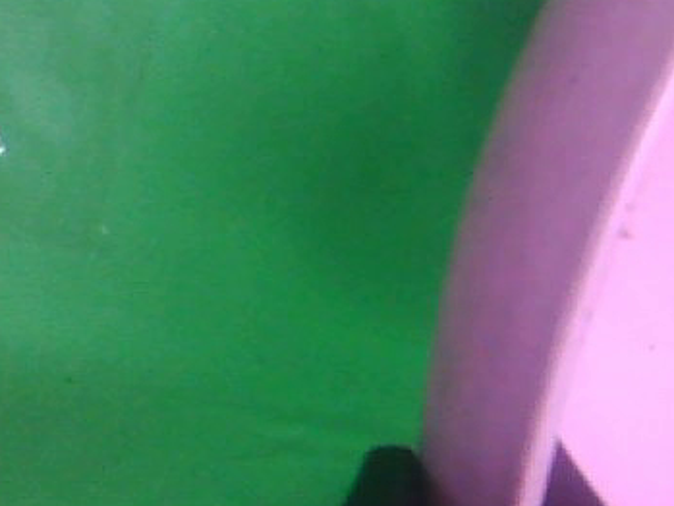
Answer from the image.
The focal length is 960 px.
I'd like to know which is nearer the camera: the spot at x=333, y=99 or the spot at x=510, y=458. Answer: the spot at x=510, y=458
How far from the camera would you say the spot at x=286, y=292 is? Answer: 23.9cm
Depth estimate for the spot at x=584, y=138, please. Answer: 8.4cm
